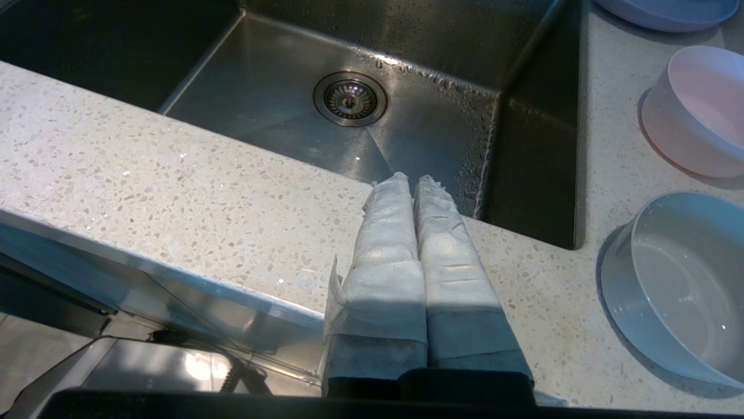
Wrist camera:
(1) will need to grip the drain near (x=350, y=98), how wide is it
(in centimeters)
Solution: Maybe 11.7 cm.
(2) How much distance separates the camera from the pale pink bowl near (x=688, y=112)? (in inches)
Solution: About 10.9 in from the camera.
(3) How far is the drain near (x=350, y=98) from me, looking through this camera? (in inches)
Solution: About 23.6 in from the camera.
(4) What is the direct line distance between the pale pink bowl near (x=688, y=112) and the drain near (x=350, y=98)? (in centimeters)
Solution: 43.6 cm or so.
